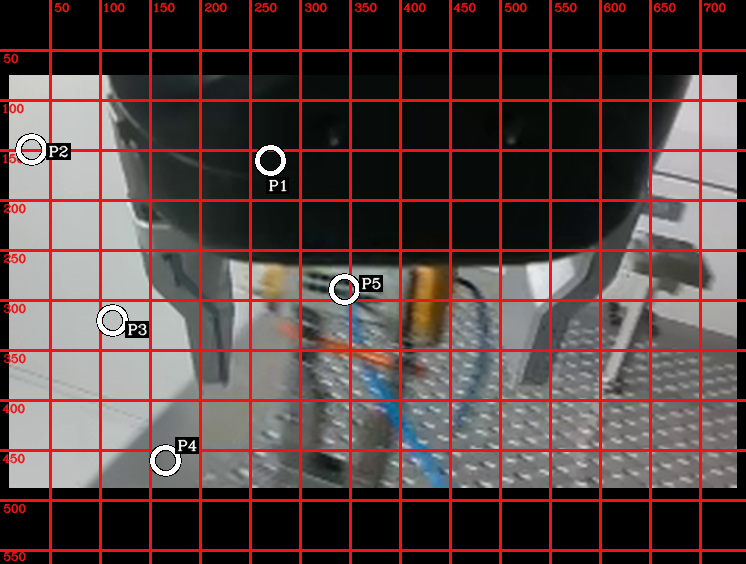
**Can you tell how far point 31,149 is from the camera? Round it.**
138 cm

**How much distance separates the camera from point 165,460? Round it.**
41 cm

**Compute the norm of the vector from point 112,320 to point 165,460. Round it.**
113 cm

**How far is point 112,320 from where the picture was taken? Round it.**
147 cm

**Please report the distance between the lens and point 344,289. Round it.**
25 cm

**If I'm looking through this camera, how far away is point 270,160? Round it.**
8 cm

